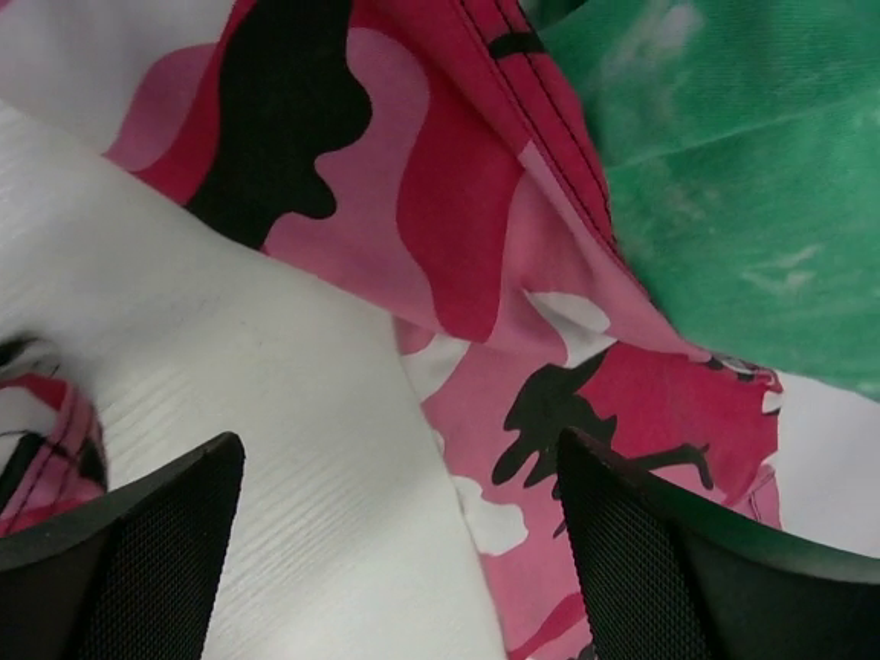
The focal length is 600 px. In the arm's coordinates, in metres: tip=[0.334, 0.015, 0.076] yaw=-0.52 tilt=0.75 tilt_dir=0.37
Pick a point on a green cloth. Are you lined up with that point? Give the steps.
Green cloth: pixel (726, 168)
Going straight down, the gripper lands at: (296, 372)
Error right in the image ~ 0.085 m
Error up in the image ~ 0.065 m
Image right, in the arm's axes = (cos(yaw), sin(yaw)) = (cos(-0.52), sin(-0.52)) = (0.868, -0.497)
Image up, in the arm's axes = (-sin(yaw), cos(yaw)) = (0.497, 0.868)
Move = error right * image right + error up * image up = 0.085 * (0.868, -0.497) + 0.065 * (0.497, 0.868) = (0.106, 0.014) m
Target = tip + move = (0.334, 0.015) + (0.106, 0.014) = (0.440, 0.029) m
Length of the move = sqrt(0.106**2 + 0.014**2) = 0.107 m
Lined up (within 0.02 m)? 0.107 >= 0.02, so no
